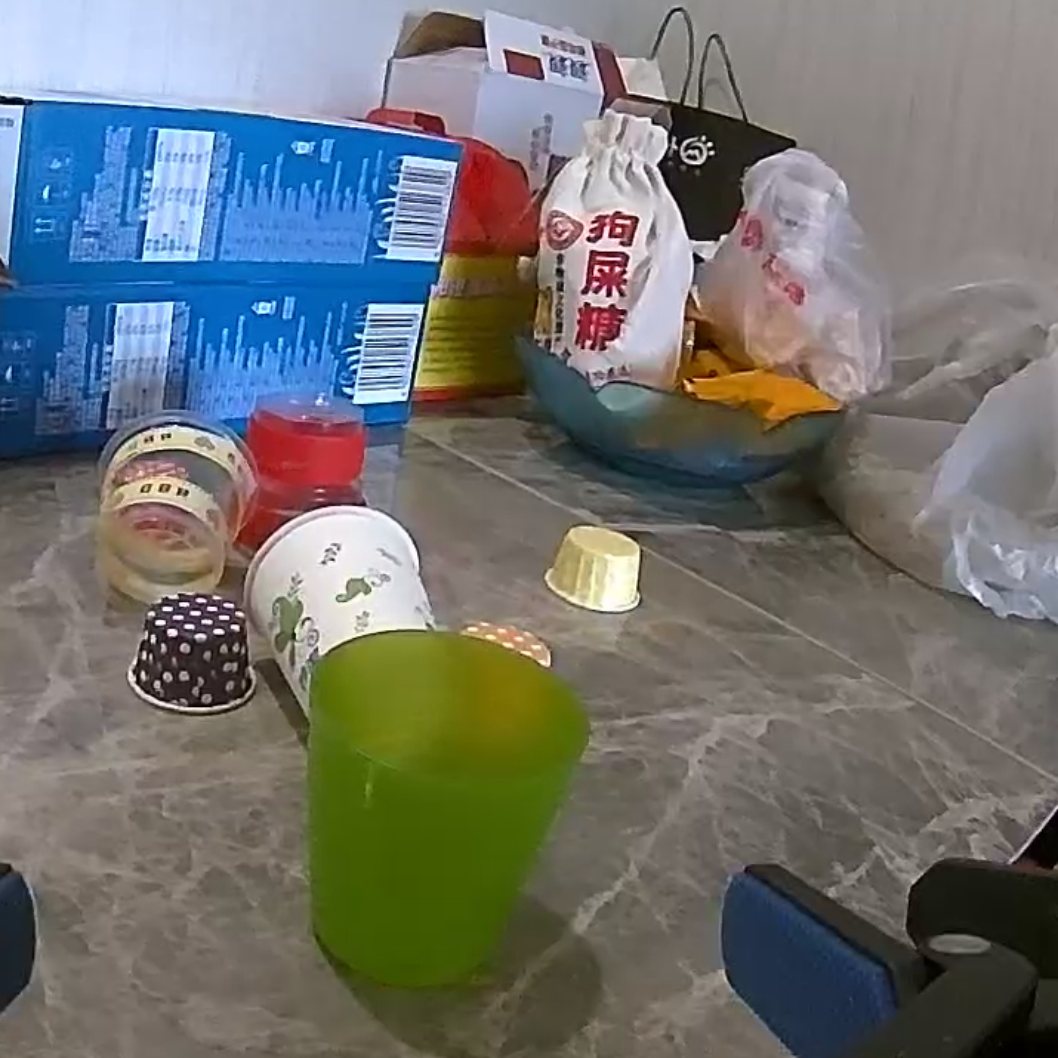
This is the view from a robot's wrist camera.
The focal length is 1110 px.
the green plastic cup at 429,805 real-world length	10 centimetres
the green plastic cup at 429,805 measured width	7 centimetres
